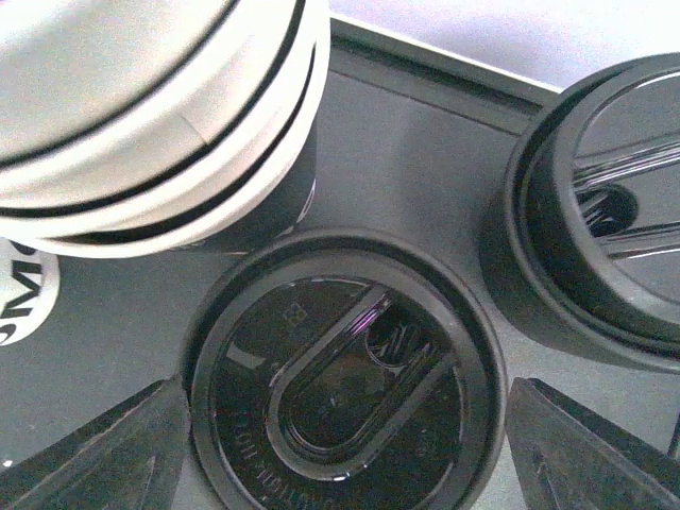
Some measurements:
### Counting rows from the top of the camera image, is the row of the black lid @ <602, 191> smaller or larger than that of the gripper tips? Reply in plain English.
The row number is smaller for the black lid @ <602, 191>.

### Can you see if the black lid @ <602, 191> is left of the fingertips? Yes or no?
no

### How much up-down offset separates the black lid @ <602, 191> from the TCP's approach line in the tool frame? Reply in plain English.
Should be 3.9cm up.

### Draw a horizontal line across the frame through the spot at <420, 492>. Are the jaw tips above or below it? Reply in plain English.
The jaw tips appear above the spot at <420, 492> in the frame.

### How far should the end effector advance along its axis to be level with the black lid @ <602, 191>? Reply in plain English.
Roughly 3.8cm ahead of the tips.

